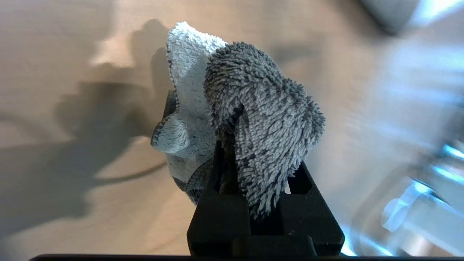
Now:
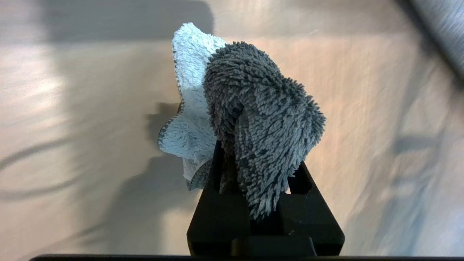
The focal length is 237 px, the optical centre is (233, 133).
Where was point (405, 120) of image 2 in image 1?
[276, 21]
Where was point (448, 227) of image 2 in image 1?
[338, 127]
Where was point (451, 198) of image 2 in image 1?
[336, 99]
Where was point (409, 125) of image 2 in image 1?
[281, 27]
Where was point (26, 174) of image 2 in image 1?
out of view
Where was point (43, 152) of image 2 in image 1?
out of view
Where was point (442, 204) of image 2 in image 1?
[329, 107]
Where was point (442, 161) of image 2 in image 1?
[321, 63]
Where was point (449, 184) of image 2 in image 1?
[331, 86]
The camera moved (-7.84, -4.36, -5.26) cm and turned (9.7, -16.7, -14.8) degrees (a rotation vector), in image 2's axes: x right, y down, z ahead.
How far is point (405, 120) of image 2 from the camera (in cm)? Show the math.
Same point in image 1: (276, 21)
Lens distortion: small
Corrected for the turn = (276, 21) rotated by (-9.7, 16.7, 14.8) degrees = (373, 81)
Parallax in y = 81 - 120 = -39 px
Pixels from centre = 81 - 133 = -52 px
Depth = (focal length · move down - pixels from centre · move ahead) / parallax = (237 · (-4.36) - (-52) · (-5.26)) / (-39) = (-1033.32 - 273.52) / (-39) = -1306.84 / (-39) = 33.5 cm
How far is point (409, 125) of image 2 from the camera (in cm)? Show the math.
Same point in image 1: (281, 27)
Lens distortion: small
Corrected for the turn = (281, 27) rotated by (-9.7, 16.7, 14.8) degrees = (377, 88)
Parallax in y = 88 - 125 = -37 px
Pixels from centre = 88 - 133 = -45 px
Depth = (focal length · move down - pixels from centre · move ahead) / parallax = (237 · (-4.36) - (-45) · (-5.26)) / (-37) = (-1033.32 - 236.7) / (-37) = -1270.02 / (-37) = 34.3 cm
